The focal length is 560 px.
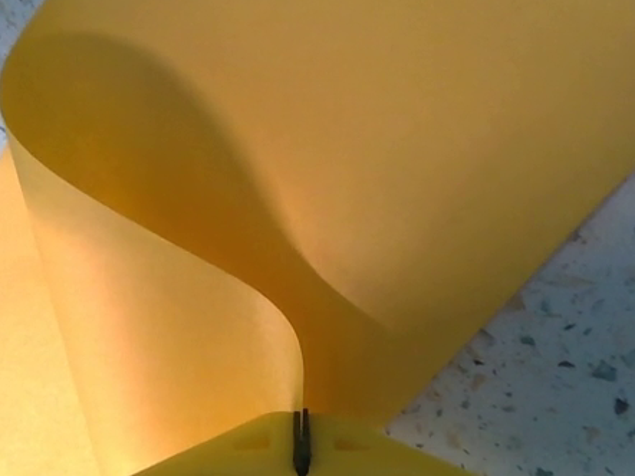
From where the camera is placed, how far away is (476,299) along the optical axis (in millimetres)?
88

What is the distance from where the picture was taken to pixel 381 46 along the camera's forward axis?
8.6 centimetres

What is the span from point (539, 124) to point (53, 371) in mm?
110

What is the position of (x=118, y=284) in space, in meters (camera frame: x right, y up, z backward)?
(-0.036, -0.008, -0.101)

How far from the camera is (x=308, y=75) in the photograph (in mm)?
90

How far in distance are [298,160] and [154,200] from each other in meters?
0.029

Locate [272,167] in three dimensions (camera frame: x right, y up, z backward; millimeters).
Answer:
(-8, 12, -94)

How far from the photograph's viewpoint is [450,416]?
0.095 meters

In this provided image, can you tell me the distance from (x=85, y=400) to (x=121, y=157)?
0.051 meters

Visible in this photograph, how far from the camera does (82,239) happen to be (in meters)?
0.102

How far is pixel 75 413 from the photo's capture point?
4.86 inches

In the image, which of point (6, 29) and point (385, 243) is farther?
point (6, 29)

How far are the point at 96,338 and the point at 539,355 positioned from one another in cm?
7.8

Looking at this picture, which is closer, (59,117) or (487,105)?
(487,105)

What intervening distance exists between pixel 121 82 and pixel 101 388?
0.191ft

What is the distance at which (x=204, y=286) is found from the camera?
0.098 meters

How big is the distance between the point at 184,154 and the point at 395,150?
38 mm

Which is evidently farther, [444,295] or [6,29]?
[6,29]

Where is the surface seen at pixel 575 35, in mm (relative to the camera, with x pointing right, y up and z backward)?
(35, 28, -77)

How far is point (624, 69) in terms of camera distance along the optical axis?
0.250ft

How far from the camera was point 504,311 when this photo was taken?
8.8 cm
